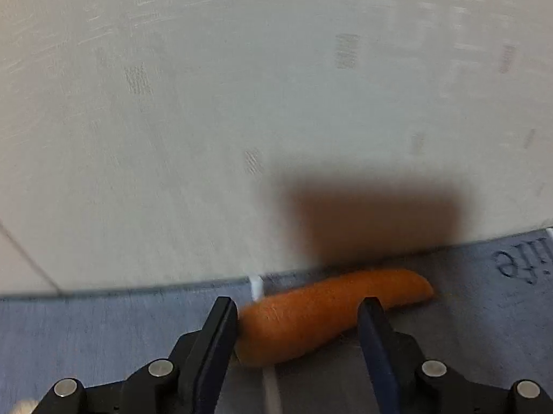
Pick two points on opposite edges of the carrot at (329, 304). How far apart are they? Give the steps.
Actual span ≈ 2.4 cm
Opposite edges: (322, 280), (338, 335)
Apparent span = √((338 - 322)² + (335 - 280)²) = 57 px
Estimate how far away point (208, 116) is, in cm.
10.7
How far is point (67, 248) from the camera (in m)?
0.144
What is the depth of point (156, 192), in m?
0.128
